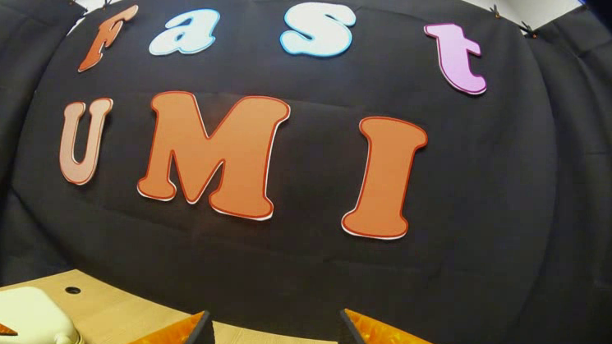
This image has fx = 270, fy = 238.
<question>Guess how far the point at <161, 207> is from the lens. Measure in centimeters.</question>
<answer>around 56.2cm</answer>
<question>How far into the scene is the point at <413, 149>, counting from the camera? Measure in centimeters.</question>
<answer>around 54.1cm</answer>
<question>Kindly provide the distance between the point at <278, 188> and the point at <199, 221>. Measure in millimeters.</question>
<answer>around 196mm</answer>
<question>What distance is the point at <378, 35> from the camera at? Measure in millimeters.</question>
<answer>around 577mm</answer>
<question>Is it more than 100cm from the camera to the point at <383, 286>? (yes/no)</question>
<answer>no</answer>
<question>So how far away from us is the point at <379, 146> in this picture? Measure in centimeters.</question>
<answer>around 54.2cm</answer>
